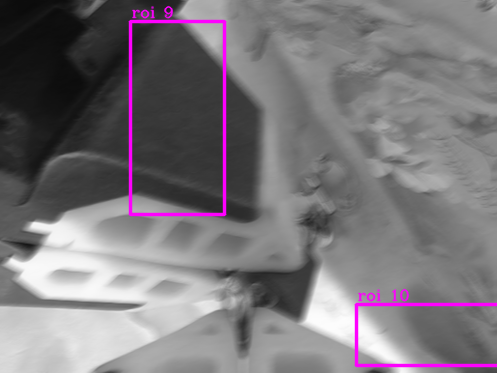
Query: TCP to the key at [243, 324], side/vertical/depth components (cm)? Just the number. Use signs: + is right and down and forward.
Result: 0.1, -0.9, -0.7
